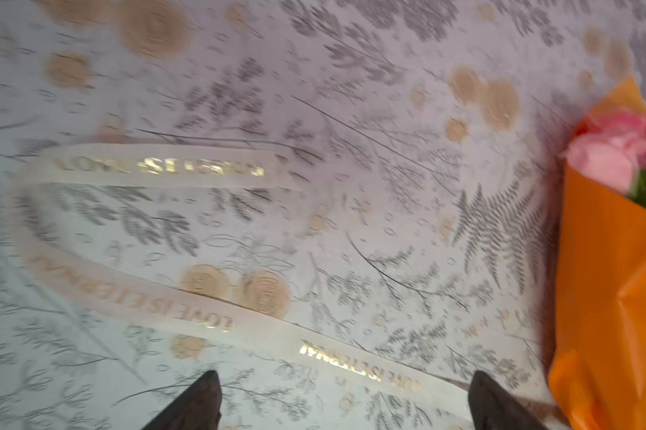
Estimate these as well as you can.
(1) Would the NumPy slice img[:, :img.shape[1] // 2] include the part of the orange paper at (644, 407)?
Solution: No
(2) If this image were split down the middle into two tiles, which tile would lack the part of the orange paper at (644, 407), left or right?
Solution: Left
